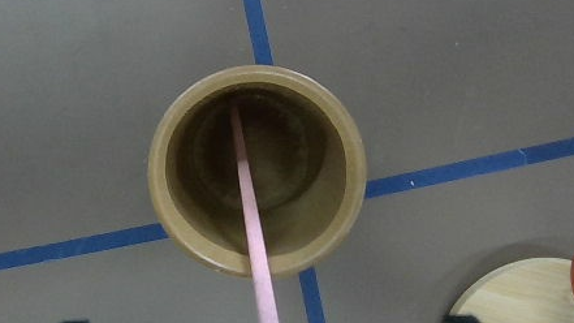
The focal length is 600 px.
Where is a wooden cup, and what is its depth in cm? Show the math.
Position in the image: (164, 181)
Opposite edges: (149, 167), (366, 175)
Span in pixels = √((366 − 149)² + (175 − 167)²) = 217 px
Real span ≈ 8.1 cm
Depth = focal length × real span / span in pixels = 600 × 8.1 / 217 = 22.4 cm
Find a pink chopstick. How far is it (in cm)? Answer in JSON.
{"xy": [258, 285], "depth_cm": 21.0}
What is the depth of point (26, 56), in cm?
35.8
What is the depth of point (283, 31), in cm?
35.2
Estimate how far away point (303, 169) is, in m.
0.333
